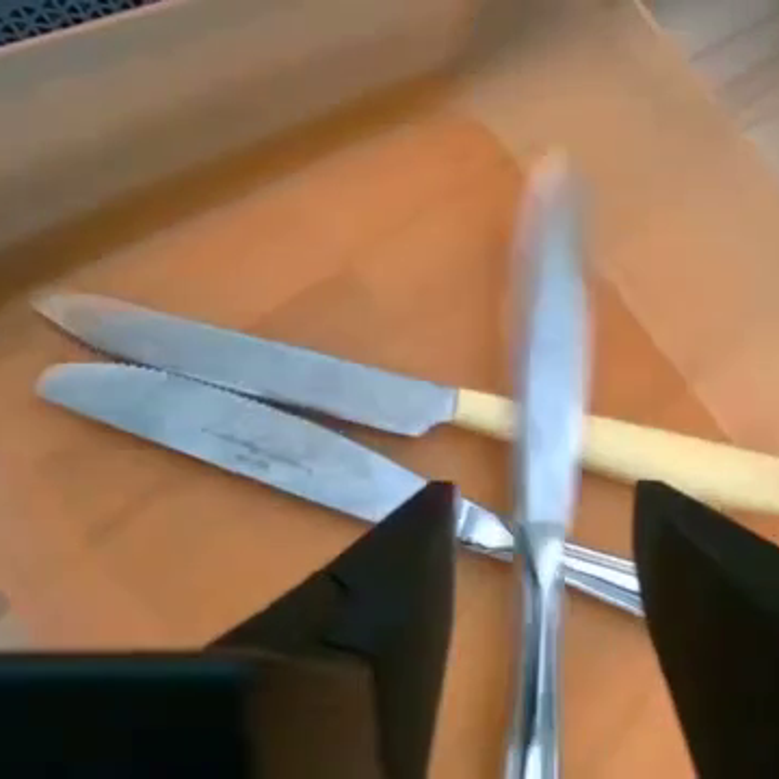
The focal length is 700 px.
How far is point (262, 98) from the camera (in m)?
0.175
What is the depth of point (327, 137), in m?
0.202
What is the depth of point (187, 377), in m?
0.173
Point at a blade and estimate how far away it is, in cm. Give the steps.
Position in the image: (288, 375)
Endpoints: (38, 309), (450, 417)
Span in pixels = √((450 − 38)² + (417 − 309)²) = 426 px
Actual span ≈ 10.4 cm
Distance = focal length × actual span ÷ span in pixels = 700 × 10.4 ÷ 426 = 17.1 cm
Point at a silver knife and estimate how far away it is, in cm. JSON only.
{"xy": [206, 423], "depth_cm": 16.8}
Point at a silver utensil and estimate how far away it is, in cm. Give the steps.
Position in the image: (552, 375)
Endpoints: (515, 465), (576, 467)
Span in pixels = √((576 − 515)² + (467 − 465)²) = 61 px
Actual span ≈ 1.6 cm
Distance = focal length × actual span ÷ span in pixels = 700 × 1.6 ÷ 61 = 18.4 cm
